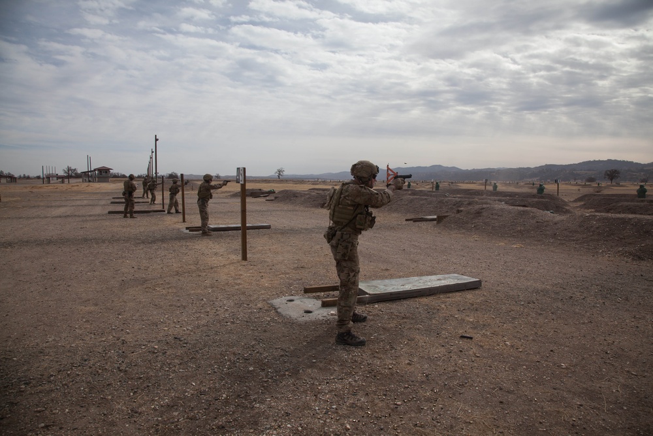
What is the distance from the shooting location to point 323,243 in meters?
11.8

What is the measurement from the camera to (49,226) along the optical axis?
15.2 metres

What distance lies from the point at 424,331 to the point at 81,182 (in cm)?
8323

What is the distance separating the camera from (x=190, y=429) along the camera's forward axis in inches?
120

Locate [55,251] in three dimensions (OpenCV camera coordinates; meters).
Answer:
(-6.77, 0.83, 10.14)

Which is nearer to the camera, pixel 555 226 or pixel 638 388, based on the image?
pixel 638 388

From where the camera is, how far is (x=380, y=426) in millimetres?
3113

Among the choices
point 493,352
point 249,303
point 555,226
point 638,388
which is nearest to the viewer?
point 638,388

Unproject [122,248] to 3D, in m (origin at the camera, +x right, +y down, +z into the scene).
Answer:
(-5.39, 0.79, 10.70)

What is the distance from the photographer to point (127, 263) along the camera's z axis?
28.9ft

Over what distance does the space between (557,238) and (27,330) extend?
43.1ft

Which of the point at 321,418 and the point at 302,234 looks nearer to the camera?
the point at 321,418

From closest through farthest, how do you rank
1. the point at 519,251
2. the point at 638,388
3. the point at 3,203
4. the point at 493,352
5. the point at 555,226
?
1. the point at 638,388
2. the point at 493,352
3. the point at 519,251
4. the point at 555,226
5. the point at 3,203

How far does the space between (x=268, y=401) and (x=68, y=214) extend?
69.6ft

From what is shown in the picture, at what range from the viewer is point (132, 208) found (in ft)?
60.1

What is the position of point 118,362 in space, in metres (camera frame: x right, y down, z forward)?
(-2.09, 1.45, 4.07)

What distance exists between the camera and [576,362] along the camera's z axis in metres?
4.27

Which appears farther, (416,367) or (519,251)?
(519,251)

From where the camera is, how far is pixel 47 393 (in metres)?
3.49

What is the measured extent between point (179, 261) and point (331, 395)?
251 inches

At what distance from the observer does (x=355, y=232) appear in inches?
188

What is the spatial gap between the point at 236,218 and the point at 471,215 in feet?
34.3

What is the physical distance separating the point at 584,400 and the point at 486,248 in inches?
329
